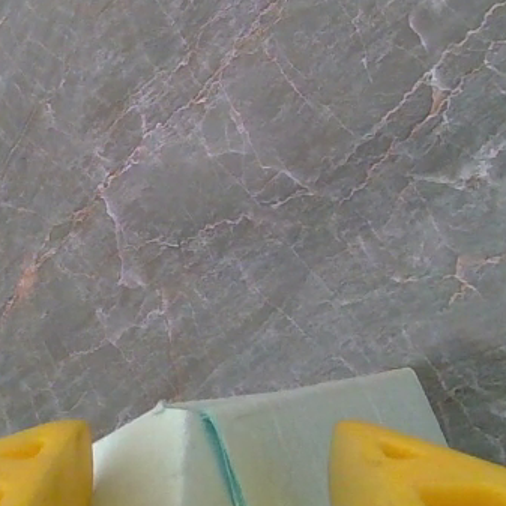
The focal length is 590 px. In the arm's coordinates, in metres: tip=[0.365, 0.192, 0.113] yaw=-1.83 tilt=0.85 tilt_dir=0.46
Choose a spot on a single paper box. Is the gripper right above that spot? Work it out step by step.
Single paper box: at (304, 419)
Spot straight below the gripper: (282, 426)
Gap right in the image ≈ -0.003 m
Gap up in the image ≈ -0.002 m
Image right, in the arm's axes = (cos(yaw), sin(yaw)) = (cos(-1.83), sin(-1.83)) = (-0.256, -0.967)
Image up, in the arm's axes = (-sin(yaw), cos(yaw)) = (0.967, -0.256)
Move = gap right * image right + gap up * image up = -0.003 * (-0.256, -0.967) + (-0.002) * (0.967, -0.256) = (-0.001, 0.003) m
Target = tip + move = (0.365, 0.192) + (-0.001, 0.003) = (0.364, 0.195) m
Length of the move = sqrt((-0.001)^2 + 0.003^2) = 0.003 m
Lined up (within 0.02 m)? 0.003 < 0.02, so yes
